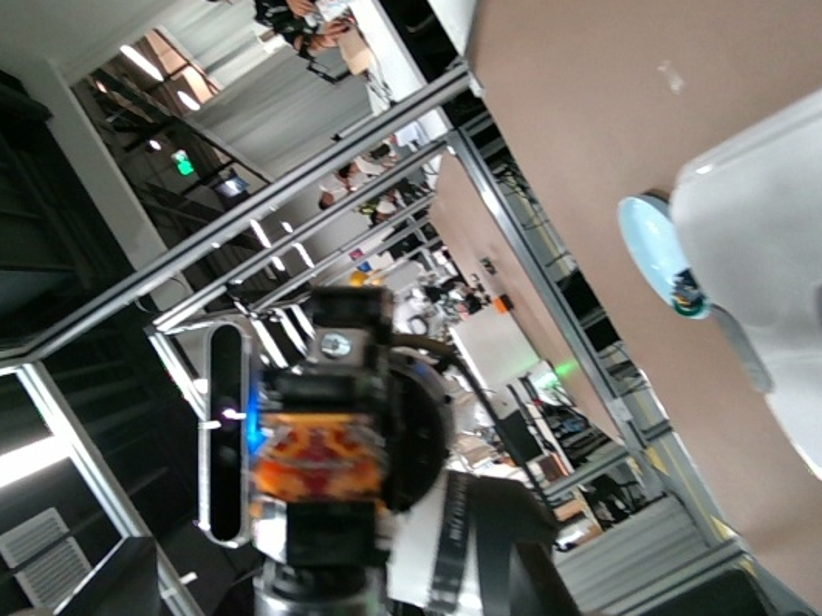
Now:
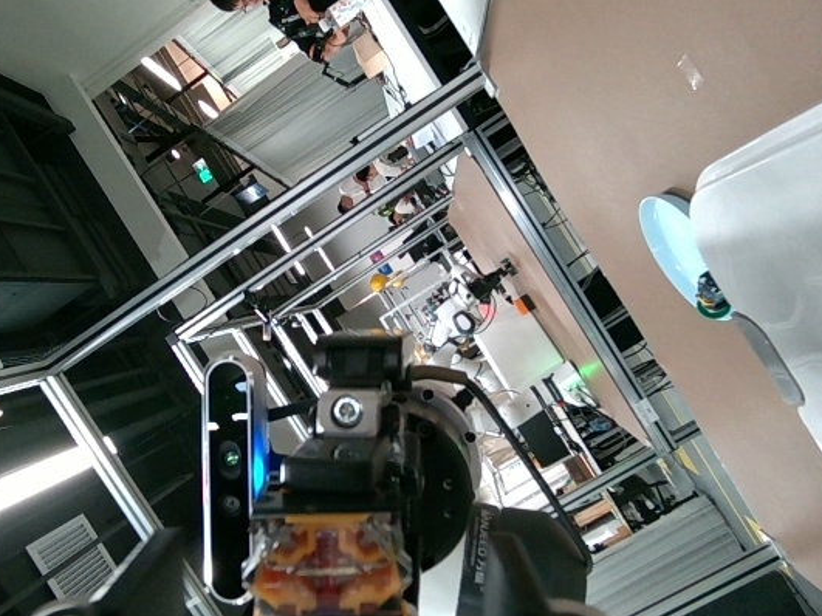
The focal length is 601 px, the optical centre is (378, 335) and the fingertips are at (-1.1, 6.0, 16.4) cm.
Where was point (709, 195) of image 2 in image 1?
[690, 191]
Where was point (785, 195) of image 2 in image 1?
[761, 191]
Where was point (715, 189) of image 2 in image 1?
[696, 185]
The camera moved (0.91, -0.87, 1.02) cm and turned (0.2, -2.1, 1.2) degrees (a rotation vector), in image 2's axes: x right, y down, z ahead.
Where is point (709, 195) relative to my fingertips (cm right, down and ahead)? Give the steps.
Same point in image 1: (690, 191)
Lens distortion: small, but the point shifts too little to triangulate reliably
Estimated depth ≈ 30.9 cm
Right of the camera ≈ 17.2 cm
Down from the camera ≈ -7.3 cm
Offset = (right, down, depth) − fingertips = (17.2, -7.3, 30.9) − (-1.1, 6.0, 16.4) = (18.3, -13.3, 14.5) cm
Between the fingers? no
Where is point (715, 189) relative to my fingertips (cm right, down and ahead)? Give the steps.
Same point in image 1: (696, 185)
Lens distortion: small
Without the rotation = (696, 185) rotated by (-0.2, 2.1, -1.2) degrees = (721, 177)
Parallax in y = 177 − 189 = -12 px
Pixels from centre = 177 − 335 = -158 px
Depth = (focal length × move down − pixels from centre × move ahead) / parallax = (601 × (-0.87) − (-158) × 1.02) / (-12) = (-522.87 − (-161.16)) / (-12) = -361.71 / (-12) = 30.1 cm
Right of the camera ≈ 17.0 cm
Down from the camera ≈ -7.4 cm
Offset = (right, down, depth) − fingertips = (17.0, -7.4, 30.1) − (-1.1, 6.0, 16.4) = (18.1, -13.4, 13.7) cm
Between the fingers? no
